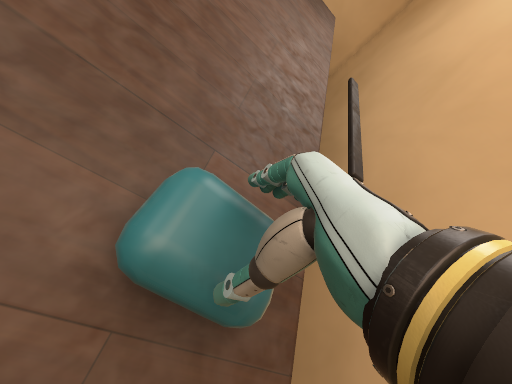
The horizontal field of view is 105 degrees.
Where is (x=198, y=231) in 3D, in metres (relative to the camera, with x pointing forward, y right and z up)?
(0.188, -0.055, -0.038)

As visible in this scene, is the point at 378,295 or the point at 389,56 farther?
the point at 389,56

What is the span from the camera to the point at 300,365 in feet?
2.356

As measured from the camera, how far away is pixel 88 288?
0.189m

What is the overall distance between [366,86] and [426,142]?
0.791 meters

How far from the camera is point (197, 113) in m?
0.339

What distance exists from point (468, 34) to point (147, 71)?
139.0 centimetres

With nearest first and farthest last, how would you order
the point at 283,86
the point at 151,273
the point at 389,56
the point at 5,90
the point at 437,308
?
the point at 437,308, the point at 151,273, the point at 5,90, the point at 283,86, the point at 389,56

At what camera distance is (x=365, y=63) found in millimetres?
1554

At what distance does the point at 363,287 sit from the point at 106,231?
245mm

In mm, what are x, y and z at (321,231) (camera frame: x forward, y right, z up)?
(84, 28, -17)

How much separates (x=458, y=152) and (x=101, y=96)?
983mm

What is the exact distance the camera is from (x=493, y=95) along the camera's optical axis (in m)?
0.678

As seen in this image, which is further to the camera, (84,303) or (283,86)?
(283,86)

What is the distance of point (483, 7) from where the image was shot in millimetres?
913

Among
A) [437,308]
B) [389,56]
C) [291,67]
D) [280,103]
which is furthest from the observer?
[389,56]

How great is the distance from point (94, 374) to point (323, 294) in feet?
2.586

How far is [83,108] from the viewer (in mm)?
240

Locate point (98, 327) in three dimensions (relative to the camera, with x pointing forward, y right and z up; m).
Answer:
(0.184, -0.147, -0.127)

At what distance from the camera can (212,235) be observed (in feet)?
0.638

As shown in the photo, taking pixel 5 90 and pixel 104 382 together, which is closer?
pixel 104 382

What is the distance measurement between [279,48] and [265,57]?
114 mm

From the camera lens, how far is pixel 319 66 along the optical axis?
765 mm
